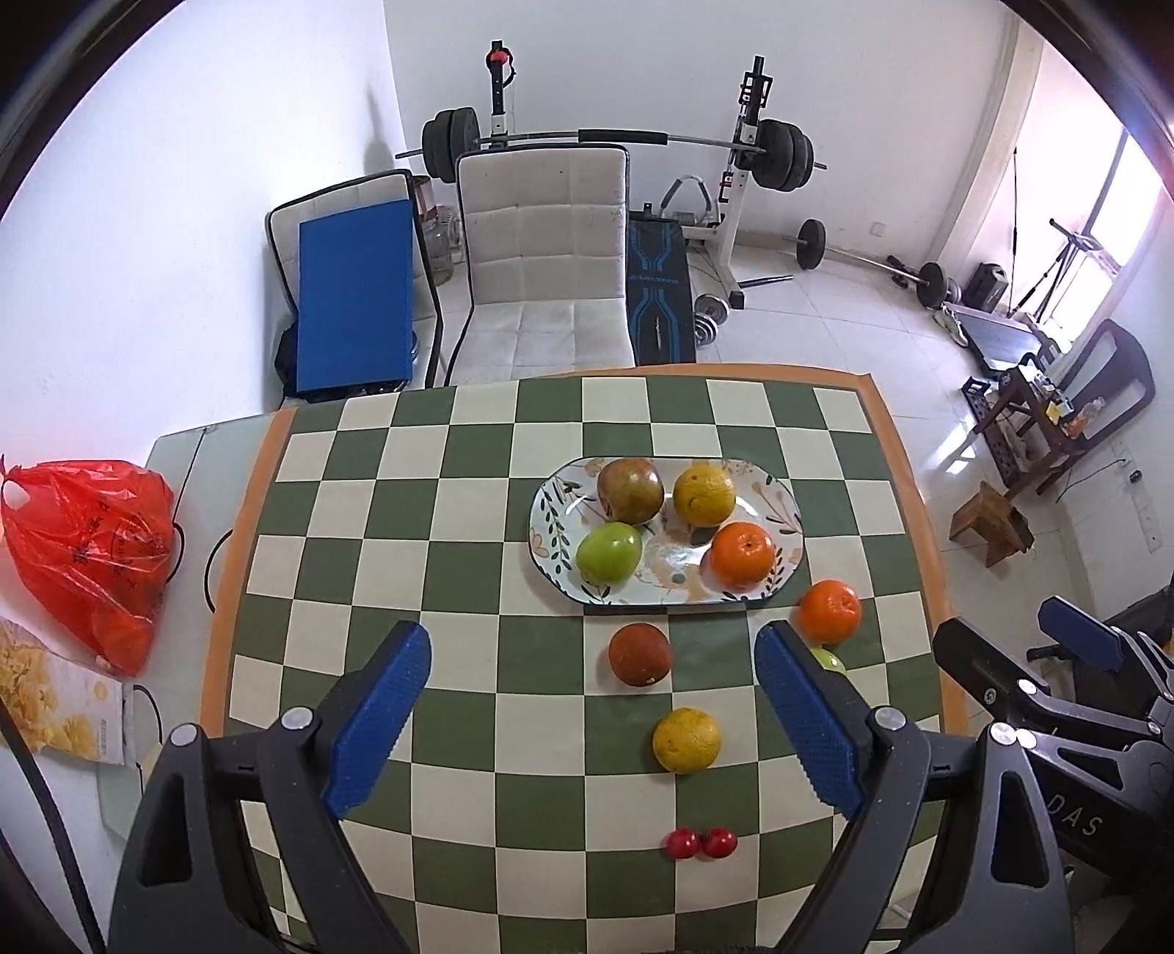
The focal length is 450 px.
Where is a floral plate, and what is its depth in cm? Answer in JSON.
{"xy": [674, 574], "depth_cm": 42.6}
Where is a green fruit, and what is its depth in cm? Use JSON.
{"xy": [609, 551], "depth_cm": 38.8}
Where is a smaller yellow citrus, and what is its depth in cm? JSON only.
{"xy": [687, 740], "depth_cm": 31.8}
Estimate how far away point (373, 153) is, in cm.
122.0
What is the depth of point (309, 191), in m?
0.90
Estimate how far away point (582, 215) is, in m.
0.91
